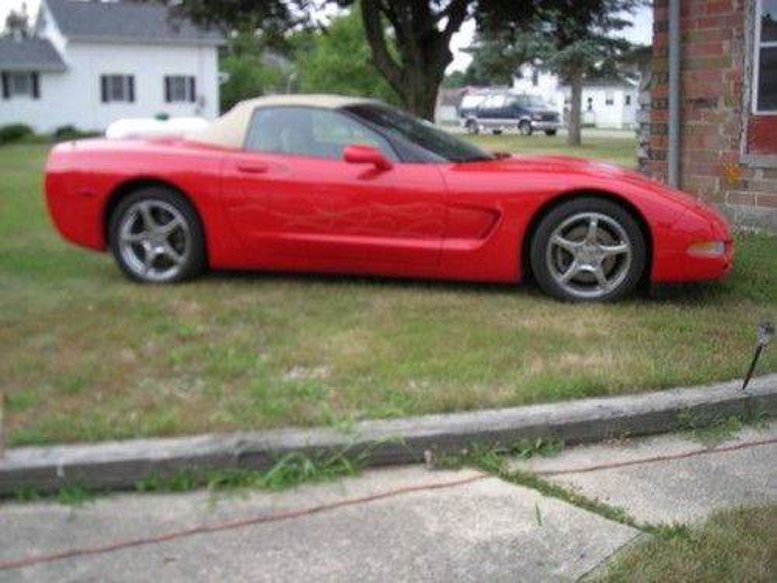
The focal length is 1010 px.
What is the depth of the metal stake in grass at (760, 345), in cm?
428.5
